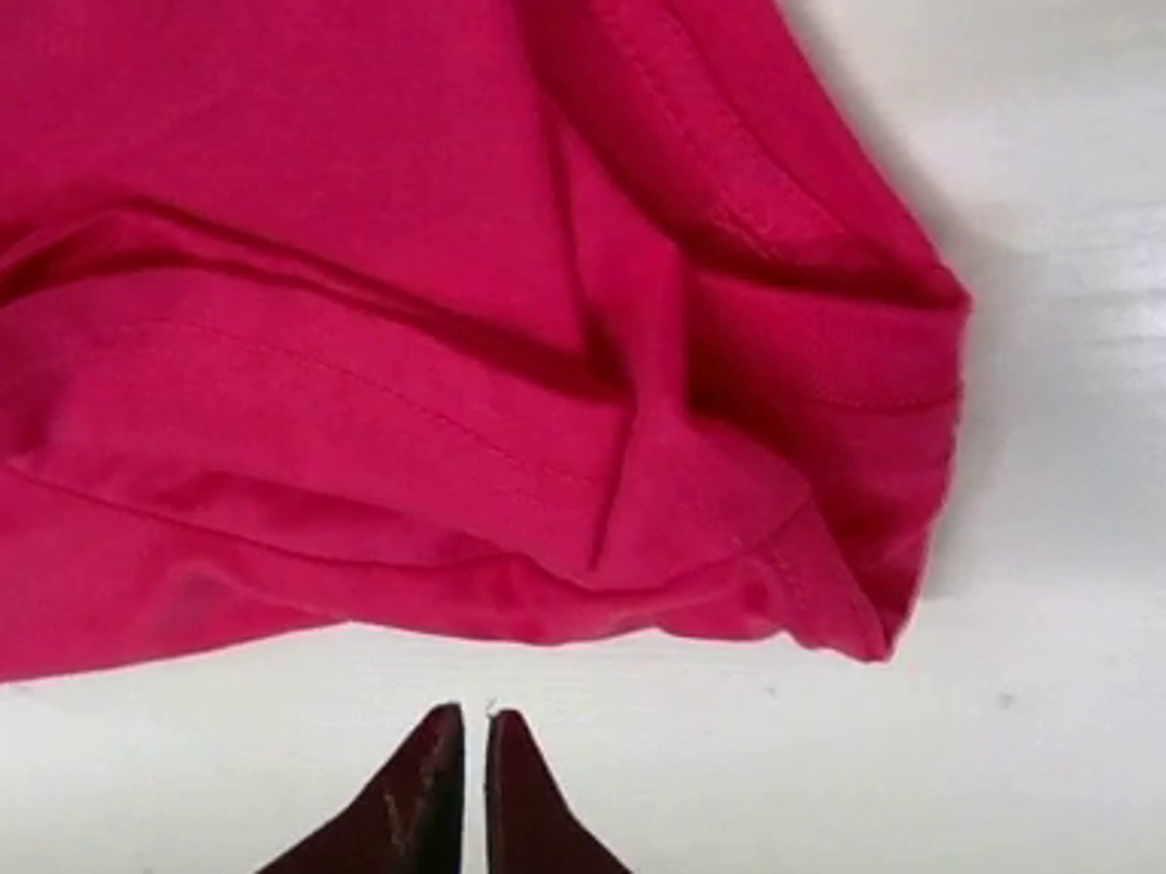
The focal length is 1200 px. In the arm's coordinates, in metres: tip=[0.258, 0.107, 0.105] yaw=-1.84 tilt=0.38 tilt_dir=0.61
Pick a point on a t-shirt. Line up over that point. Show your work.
T-shirt: pixel (65, 262)
Spot straight below the gripper: (615, 457)
Offset right in the image ≈ -0.109 m
Offset up in the image ≈ 0.020 m
Image right, in the arm's axes = (cos(yaw), sin(yaw)) = (cos(-1.84), sin(-1.84)) = (-0.266, -0.964)
Image up, in the arm's axes = (-sin(yaw), cos(yaw)) = (0.964, -0.266)
Move = offset right · image right + offset up · image up = -0.109 · (-0.266, -0.964) + 0.020 · (0.964, -0.266) = (0.048, 0.100) m
Target = tip + move = (0.258, 0.107) + (0.048, 0.100) = (0.306, 0.207) m
Length of the move = √(0.048² + 0.100²) = 0.111 m
Lined up before the move (within 0.02 m)? 0.111 ≥ 0.02, so no
